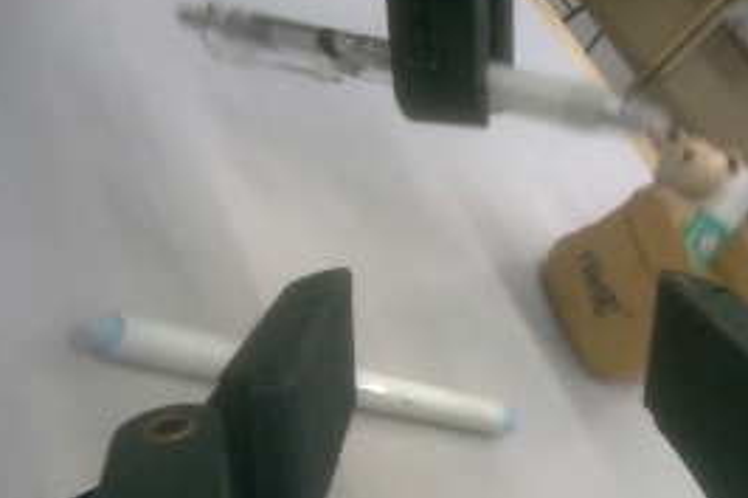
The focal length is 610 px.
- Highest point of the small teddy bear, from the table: 10.4 cm.
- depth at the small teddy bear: 25.1 cm.
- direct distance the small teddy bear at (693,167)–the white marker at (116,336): 21.8 cm.
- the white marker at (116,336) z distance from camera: 16.5 cm.
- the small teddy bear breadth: 2.7 cm.
